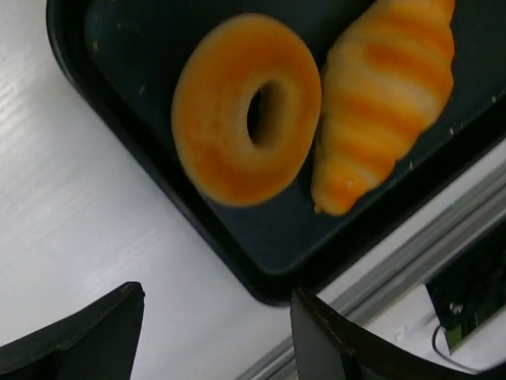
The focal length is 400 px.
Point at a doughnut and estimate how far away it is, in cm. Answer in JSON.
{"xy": [252, 55], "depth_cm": 19.2}
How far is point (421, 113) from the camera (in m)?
0.23
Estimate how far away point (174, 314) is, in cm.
28.5
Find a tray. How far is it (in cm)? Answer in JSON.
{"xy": [122, 51], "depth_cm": 20.4}
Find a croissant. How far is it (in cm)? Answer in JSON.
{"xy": [388, 77], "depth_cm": 21.8}
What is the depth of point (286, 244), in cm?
29.1
